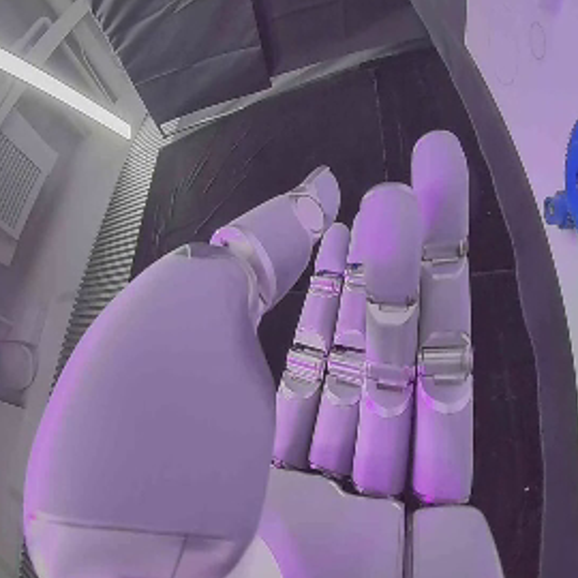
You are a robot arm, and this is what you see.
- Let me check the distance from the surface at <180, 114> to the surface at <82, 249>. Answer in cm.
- 82.1 cm
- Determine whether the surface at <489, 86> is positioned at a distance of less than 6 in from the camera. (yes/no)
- no
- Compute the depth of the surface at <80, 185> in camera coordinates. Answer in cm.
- 155.8 cm
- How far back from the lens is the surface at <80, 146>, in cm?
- 167.2 cm
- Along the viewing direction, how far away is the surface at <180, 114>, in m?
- 1.220 m
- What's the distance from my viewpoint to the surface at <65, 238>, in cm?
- 137.4 cm
